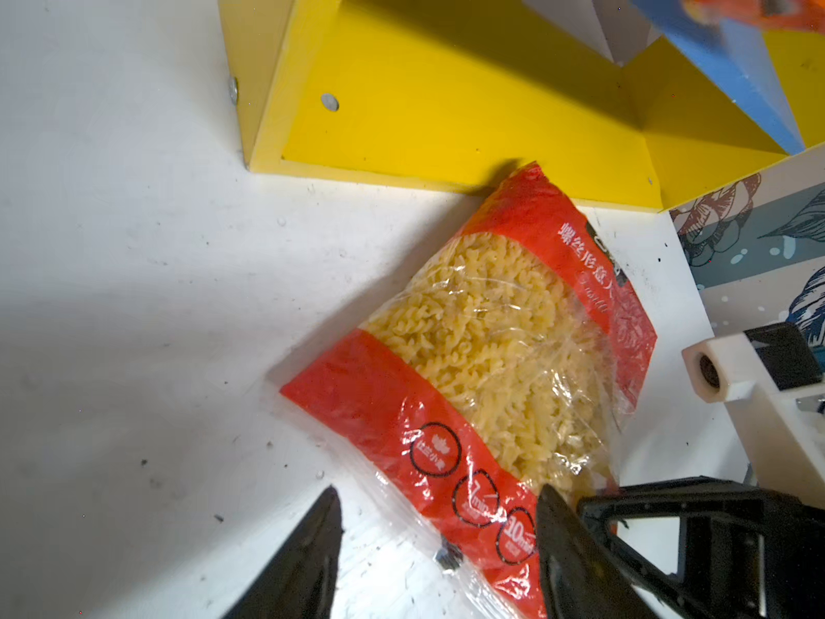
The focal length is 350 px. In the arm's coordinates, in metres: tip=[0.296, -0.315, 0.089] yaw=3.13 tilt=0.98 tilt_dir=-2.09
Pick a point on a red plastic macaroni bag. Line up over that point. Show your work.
Red plastic macaroni bag: pixel (481, 388)
Spot straight below the gripper: (330, 479)
Gap right in the image: about 0.053 m
Gap up in the image: about 0.036 m
Image right, in the arm's axes = (cos(yaw), sin(yaw)) = (cos(3.13), sin(3.13)) = (-1.000, 0.012)
Image up, in the arm's axes = (-sin(yaw), cos(yaw)) = (-0.012, -1.000)
Move = gap right * image right + gap up * image up = 0.053 * (-1.000, 0.012) + 0.036 * (-0.012, -1.000) = (-0.053, -0.035) m
Goal = tip + move = (0.296, -0.315) + (-0.053, -0.035) = (0.243, -0.350) m
Length of the move = sqrt((-0.053)^2 + (-0.035)^2) = 0.064 m
Lined up before the move (within 0.02 m)? 0.064 >= 0.02, so no
